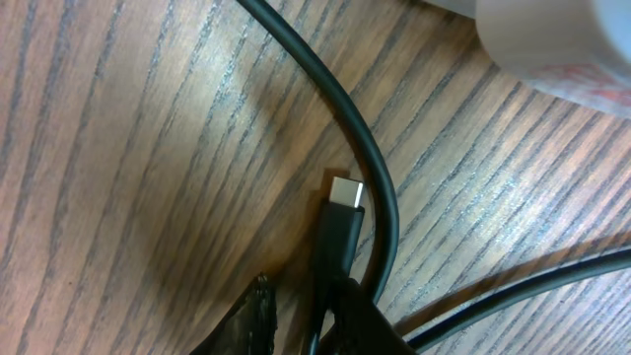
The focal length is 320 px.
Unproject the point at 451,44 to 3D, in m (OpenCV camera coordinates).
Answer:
(0.036, -0.034, 0.082)

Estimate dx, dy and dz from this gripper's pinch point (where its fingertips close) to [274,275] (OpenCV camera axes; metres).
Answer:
(-0.012, -0.004, 0.004)

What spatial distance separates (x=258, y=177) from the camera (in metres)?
0.091

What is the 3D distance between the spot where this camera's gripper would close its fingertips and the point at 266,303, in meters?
0.023

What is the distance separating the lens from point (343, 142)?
89 millimetres

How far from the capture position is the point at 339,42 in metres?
0.082

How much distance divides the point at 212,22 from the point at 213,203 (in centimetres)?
4.9

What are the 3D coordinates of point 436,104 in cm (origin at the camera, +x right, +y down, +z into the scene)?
(3.3, -1.9, 8.6)

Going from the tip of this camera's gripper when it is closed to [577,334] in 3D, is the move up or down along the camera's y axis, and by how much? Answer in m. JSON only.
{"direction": "down", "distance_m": 0.018}

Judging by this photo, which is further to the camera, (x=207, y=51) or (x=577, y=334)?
(x=577, y=334)

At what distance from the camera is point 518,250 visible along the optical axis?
0.098m

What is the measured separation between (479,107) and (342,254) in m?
0.056

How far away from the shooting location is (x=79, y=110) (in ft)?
0.283

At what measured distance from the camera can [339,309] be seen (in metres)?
0.085

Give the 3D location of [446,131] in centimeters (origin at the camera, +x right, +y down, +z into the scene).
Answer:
(3.7, -1.2, 8.8)

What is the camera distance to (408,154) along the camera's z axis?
0.090 m

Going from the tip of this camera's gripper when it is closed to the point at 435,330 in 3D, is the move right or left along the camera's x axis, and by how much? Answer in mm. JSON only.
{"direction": "right", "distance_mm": 40}

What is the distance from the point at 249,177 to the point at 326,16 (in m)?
0.047

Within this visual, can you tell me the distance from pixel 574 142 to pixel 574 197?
0.055ft

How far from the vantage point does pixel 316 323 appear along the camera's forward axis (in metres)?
0.099

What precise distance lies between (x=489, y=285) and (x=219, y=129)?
0.095 meters

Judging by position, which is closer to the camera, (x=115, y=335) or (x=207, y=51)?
(x=207, y=51)

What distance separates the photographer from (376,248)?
0.314 feet

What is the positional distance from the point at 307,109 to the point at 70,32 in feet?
0.210
